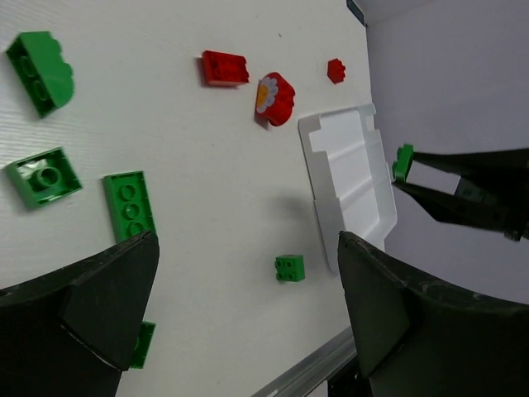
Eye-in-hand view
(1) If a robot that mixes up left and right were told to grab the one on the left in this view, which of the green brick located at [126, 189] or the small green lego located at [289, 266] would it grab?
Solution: The small green lego
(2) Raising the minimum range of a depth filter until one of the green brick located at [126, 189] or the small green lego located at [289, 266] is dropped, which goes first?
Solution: The green brick
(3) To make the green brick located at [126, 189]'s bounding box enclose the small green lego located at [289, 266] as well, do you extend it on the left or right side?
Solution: Right
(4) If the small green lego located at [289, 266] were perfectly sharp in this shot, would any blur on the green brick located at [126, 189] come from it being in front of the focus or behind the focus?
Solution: In front of the focus
